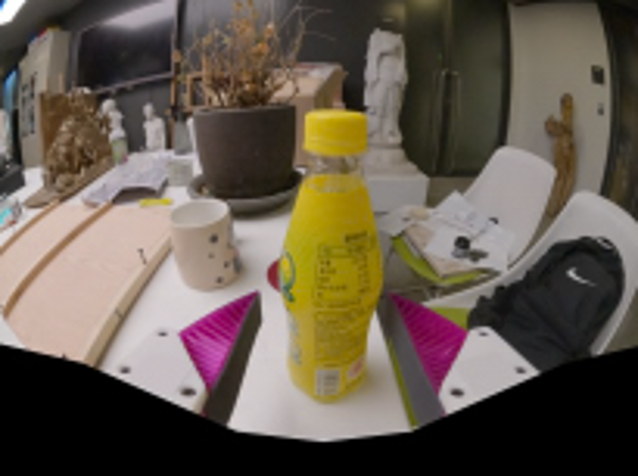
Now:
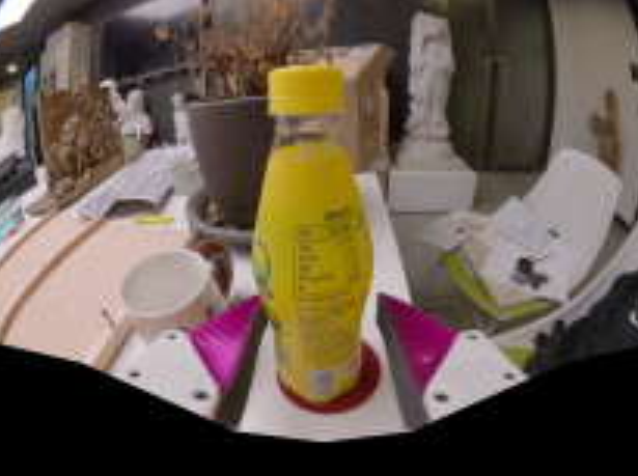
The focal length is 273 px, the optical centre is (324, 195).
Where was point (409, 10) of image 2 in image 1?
[367, 28]
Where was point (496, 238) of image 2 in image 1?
[439, 224]
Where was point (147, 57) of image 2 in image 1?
[121, 68]
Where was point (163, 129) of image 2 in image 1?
[134, 138]
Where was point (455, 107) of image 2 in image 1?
[408, 116]
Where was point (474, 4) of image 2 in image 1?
[432, 19]
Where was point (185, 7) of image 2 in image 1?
[159, 20]
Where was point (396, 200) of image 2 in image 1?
hidden
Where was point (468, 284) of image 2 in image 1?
[414, 261]
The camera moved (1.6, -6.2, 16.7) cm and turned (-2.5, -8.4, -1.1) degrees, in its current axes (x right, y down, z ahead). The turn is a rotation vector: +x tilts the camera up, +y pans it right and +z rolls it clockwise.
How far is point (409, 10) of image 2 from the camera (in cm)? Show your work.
Match in image 1: (367, 28)
Lens distortion: too large to triangulate
Depth by eye: about 204.0 cm
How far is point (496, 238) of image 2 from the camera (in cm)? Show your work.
Match in image 1: (439, 224)
Lens distortion: too large to triangulate
Depth by eye: about 81.5 cm
